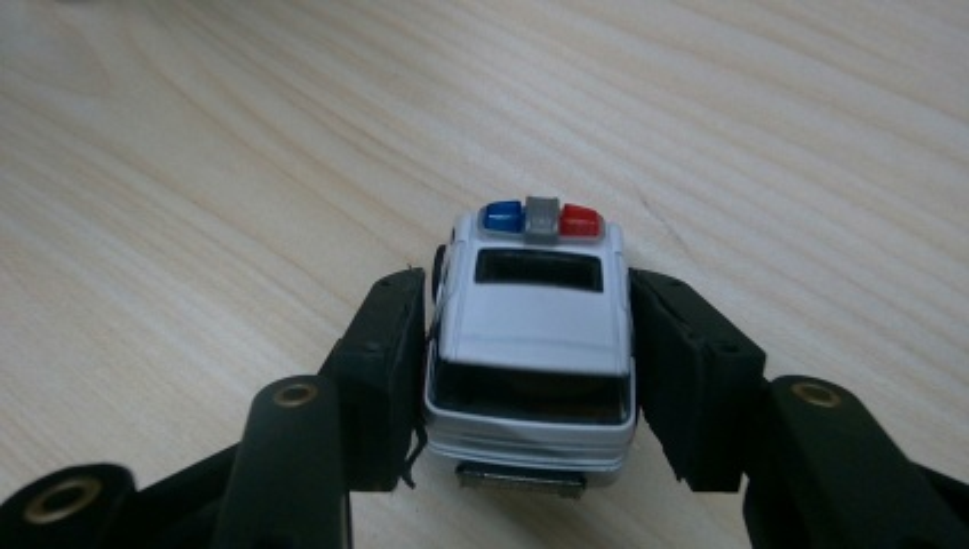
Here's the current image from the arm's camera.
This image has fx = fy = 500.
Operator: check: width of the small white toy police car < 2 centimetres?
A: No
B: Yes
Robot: A
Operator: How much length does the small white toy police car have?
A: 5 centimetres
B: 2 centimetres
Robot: A
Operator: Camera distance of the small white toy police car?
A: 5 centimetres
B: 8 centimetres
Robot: B
